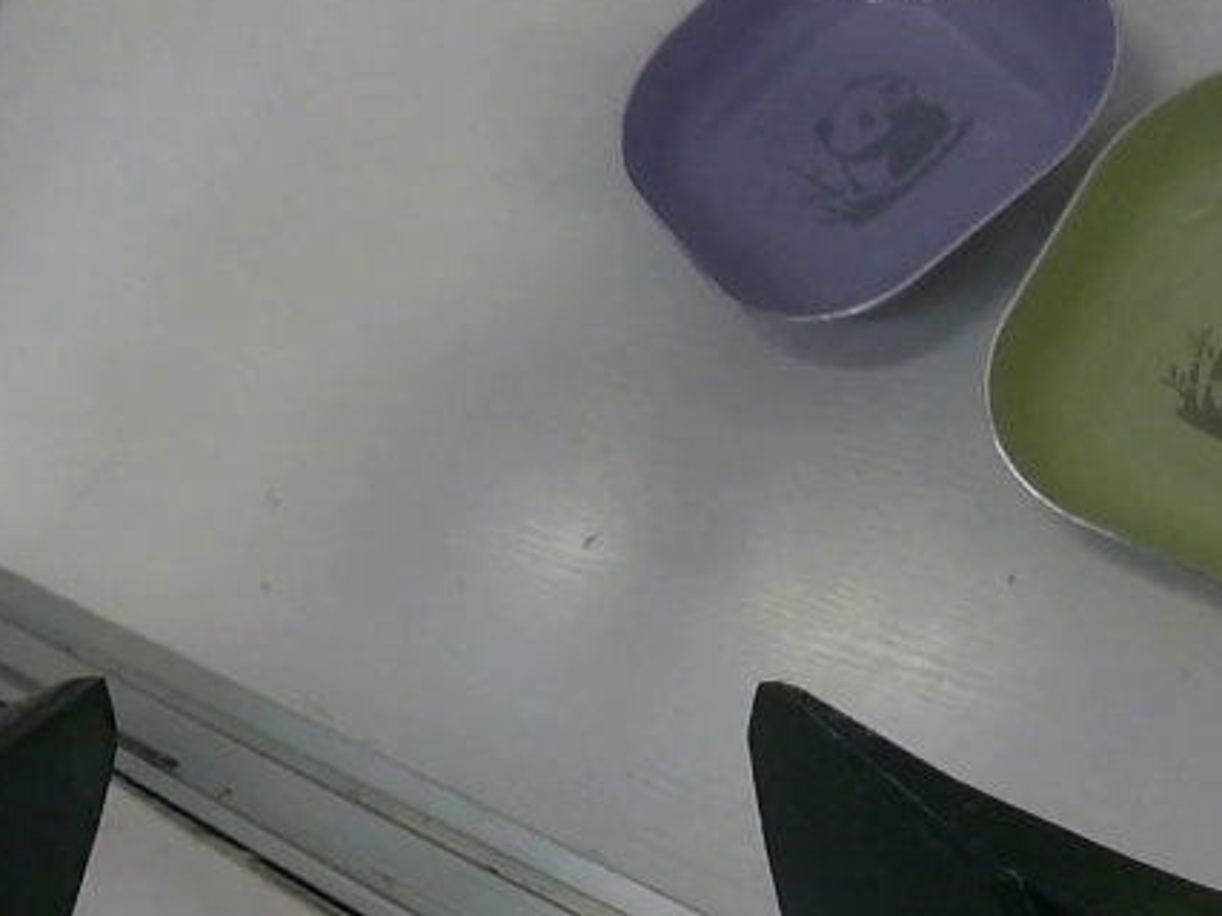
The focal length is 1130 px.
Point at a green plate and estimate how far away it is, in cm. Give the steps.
Location: (1177, 339)
Endpoints: (1173, 98), (1173, 556)
Size in pixels = 556 − 98 = 458 px
Real size ≈ 13.3 cm
Depth = focal length × real size / size in pixels = 1130 × 13.3 / 458 = 32.8 cm
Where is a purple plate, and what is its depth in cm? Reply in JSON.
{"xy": [905, 58], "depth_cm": 39.5}
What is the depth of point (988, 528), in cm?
35.1
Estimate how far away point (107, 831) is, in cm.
51.5
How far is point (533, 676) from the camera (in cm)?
42.6
